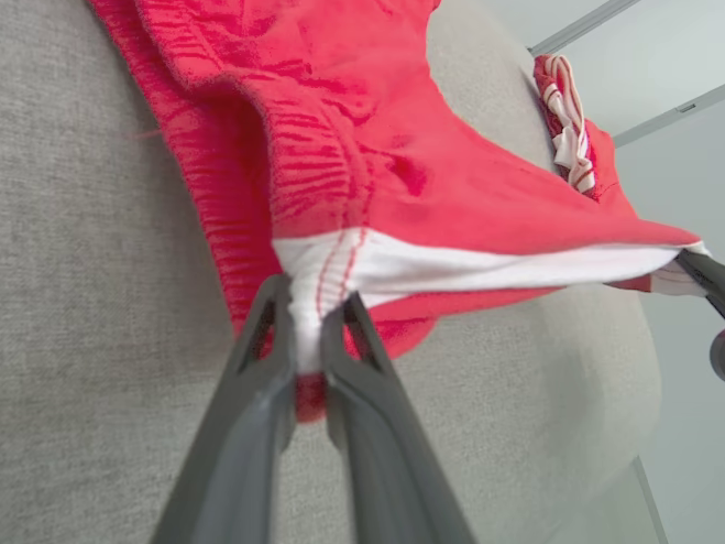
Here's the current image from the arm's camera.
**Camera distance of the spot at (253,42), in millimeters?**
~171 mm

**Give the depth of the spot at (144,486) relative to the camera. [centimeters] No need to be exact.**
~14 cm

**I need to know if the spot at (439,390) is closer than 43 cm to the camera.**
yes

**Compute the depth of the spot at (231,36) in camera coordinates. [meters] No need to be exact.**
~0.17 m

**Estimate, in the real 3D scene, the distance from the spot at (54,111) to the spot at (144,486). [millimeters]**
~110 mm

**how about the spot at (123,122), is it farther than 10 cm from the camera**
yes

